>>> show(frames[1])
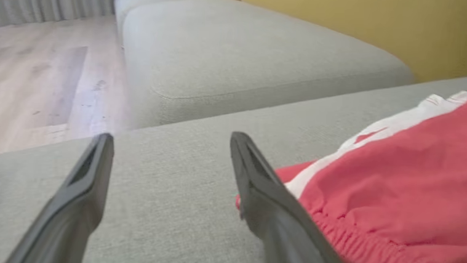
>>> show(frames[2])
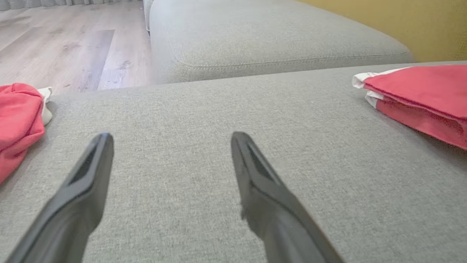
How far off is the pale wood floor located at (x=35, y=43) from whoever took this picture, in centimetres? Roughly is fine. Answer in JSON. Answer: {"estimate_cm": 179}
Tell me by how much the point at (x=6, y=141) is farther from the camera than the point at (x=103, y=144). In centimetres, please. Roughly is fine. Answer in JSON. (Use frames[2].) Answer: {"estimate_cm": 13}
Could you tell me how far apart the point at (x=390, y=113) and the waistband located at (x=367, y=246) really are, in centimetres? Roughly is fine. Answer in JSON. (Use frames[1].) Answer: {"estimate_cm": 27}
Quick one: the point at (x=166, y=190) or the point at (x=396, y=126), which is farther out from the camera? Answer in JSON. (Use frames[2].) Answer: {"estimate": "point at (x=396, y=126)"}
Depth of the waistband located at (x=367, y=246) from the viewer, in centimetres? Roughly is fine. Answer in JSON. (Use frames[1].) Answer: {"estimate_cm": 14}
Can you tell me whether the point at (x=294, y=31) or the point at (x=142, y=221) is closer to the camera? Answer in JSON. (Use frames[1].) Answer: {"estimate": "point at (x=142, y=221)"}
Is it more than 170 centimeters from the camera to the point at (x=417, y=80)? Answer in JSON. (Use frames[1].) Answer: {"estimate": false}
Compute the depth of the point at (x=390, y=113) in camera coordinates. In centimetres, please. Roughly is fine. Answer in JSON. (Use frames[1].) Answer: {"estimate_cm": 37}
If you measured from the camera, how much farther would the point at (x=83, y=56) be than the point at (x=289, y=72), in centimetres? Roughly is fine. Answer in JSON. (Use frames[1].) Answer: {"estimate_cm": 123}
